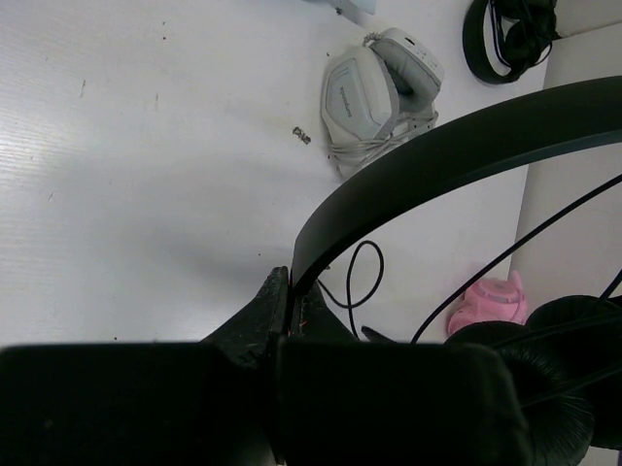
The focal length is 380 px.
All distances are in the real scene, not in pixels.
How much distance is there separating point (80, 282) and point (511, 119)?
15.54 inches

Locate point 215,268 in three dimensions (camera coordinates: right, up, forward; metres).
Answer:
(-0.111, -0.037, 0.442)

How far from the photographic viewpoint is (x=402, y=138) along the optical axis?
50.1 centimetres

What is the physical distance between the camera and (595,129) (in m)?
0.08

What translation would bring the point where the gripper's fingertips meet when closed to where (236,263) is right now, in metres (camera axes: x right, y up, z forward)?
(-0.083, -0.016, 0.306)

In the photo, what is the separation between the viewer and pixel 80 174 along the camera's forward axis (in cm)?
35.5

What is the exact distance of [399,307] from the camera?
62.8 cm

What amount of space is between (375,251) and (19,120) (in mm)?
448

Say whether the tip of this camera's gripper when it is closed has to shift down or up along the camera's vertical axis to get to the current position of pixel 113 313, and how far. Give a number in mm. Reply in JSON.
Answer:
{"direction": "down", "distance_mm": 62}

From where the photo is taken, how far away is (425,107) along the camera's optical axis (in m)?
0.51

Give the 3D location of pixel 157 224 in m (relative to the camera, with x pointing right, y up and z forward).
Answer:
(-0.161, 0.012, 0.400)

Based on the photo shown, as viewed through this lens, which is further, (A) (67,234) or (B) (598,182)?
(B) (598,182)

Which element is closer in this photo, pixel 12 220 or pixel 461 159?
pixel 461 159

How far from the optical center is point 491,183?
0.72 m

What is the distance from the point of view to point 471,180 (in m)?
0.09

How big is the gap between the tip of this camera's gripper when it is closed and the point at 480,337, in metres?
0.10

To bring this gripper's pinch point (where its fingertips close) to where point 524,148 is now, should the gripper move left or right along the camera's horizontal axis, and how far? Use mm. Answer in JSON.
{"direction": "right", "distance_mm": 54}

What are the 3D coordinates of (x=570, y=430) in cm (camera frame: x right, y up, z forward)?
(10.9, -8.2, 15.9)

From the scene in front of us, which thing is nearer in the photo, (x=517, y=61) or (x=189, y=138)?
(x=189, y=138)

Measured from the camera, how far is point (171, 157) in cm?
39.8

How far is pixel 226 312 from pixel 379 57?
0.35 m

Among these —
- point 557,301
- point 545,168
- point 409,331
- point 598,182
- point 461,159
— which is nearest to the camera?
point 461,159

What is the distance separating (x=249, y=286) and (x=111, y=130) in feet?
0.74

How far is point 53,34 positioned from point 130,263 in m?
0.22

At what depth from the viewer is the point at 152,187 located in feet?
1.28

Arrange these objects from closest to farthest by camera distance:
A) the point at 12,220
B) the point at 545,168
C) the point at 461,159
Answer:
the point at 461,159 < the point at 12,220 < the point at 545,168

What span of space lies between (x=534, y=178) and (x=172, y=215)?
2.409 feet
